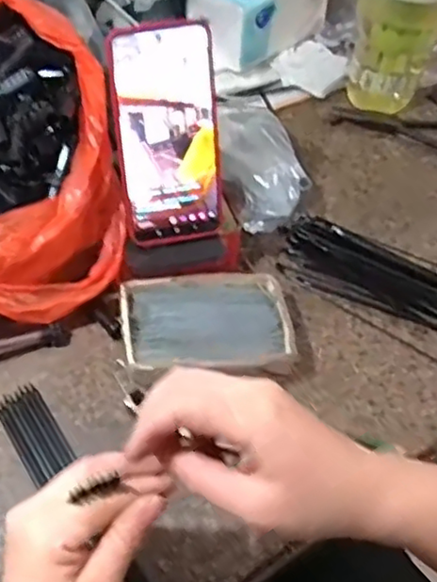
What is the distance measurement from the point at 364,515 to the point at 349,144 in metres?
0.502

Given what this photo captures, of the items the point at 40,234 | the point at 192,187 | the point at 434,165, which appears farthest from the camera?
the point at 434,165

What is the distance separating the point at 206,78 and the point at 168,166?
7.1 centimetres

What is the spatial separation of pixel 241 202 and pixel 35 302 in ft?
0.668

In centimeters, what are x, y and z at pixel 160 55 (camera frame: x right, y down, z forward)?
(-4.5, -17.5, 47.4)

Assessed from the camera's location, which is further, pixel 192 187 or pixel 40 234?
pixel 192 187

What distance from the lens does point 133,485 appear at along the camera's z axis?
34.0 cm

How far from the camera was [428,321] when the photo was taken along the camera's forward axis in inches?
22.74

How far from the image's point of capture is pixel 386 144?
734 mm

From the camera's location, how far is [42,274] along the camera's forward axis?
487mm

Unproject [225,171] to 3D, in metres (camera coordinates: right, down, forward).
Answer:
(0.003, -0.104, 0.568)

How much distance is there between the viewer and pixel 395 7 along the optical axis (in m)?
0.685

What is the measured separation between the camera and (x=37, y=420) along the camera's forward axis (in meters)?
0.477

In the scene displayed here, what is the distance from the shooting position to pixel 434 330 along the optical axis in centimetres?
57.3

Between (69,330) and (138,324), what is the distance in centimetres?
6.5

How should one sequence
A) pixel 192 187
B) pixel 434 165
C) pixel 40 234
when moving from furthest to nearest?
pixel 434 165
pixel 192 187
pixel 40 234

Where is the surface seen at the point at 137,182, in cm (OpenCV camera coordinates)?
(-6.6, -8.6, 50.3)

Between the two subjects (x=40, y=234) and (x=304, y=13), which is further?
(x=304, y=13)

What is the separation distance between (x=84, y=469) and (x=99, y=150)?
263 millimetres

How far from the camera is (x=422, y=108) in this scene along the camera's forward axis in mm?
769

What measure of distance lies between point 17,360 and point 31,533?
22.3 centimetres

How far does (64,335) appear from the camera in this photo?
0.509m
